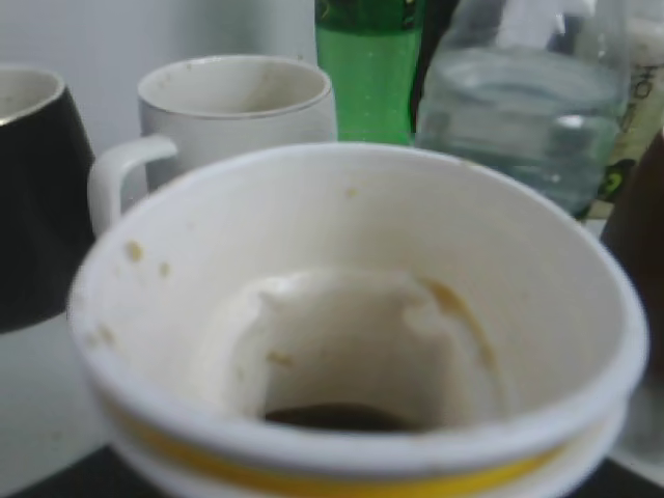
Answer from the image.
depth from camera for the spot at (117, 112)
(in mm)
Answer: Somewhere near 331 mm.
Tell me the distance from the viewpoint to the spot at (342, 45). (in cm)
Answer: Around 26.9 cm.
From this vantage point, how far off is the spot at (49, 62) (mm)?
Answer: Close to 296 mm.
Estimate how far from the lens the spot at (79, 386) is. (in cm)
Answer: Its depth is about 18.6 cm.
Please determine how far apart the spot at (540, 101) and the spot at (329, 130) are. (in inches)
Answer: approx 3.6 in
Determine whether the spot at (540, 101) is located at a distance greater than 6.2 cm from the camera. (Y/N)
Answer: Y
